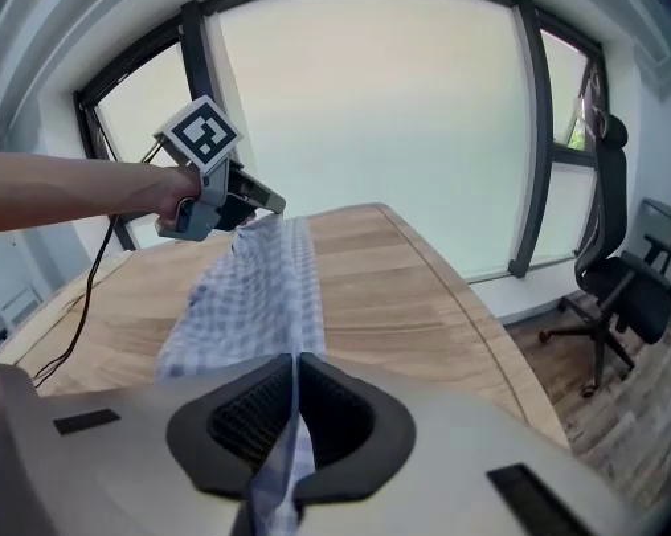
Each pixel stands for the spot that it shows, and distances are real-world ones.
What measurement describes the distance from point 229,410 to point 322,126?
985 mm

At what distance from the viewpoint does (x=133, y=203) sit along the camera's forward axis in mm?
139

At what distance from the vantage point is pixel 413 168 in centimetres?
90.1

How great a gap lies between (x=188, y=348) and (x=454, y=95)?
4.265ft

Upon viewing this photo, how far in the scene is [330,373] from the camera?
0.287 feet

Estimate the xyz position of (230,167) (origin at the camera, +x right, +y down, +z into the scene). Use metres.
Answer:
(-0.120, -0.119, 0.197)

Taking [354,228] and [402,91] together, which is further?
[402,91]

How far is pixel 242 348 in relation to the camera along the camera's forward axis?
19.4cm

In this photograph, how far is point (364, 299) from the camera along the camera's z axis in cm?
26.9

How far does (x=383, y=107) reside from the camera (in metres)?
0.746

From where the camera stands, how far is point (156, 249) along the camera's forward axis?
56.4cm

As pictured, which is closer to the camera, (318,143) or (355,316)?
(355,316)

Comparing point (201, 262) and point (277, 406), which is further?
point (201, 262)

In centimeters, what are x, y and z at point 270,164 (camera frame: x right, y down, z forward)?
(-29.5, -49.0, 83.9)

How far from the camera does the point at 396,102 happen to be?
736 mm

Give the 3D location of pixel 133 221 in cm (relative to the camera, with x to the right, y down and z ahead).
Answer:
(-127.2, -28.3, 85.7)

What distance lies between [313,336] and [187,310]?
205 mm

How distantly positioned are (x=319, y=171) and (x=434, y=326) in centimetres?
85.6

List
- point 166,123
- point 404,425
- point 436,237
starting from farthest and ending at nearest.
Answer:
1. point 436,237
2. point 166,123
3. point 404,425

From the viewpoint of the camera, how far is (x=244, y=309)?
24.9 centimetres

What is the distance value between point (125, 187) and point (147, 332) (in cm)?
23.3

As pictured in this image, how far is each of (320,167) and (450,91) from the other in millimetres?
741

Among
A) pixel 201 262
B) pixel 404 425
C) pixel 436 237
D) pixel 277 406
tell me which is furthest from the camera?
pixel 436 237
